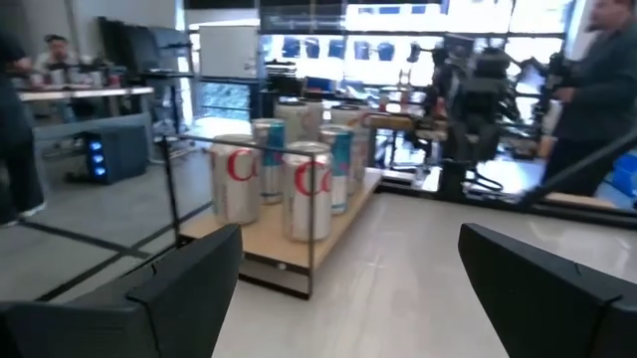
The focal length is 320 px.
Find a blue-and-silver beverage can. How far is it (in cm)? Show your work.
Location: (336, 134)
Edge pixels: (336, 124), (336, 214)
Size in pixels = 214 - 124 = 90 px
Actual size ≈ 13.9 cm
Depth = focal length × actual size / size in pixels = 320 × 13.9 / 90 = 49.4 cm
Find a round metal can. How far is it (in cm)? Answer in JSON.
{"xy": [269, 127], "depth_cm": 51.4}
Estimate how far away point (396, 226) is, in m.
0.597
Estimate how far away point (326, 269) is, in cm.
45.2
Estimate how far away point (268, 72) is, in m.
3.404
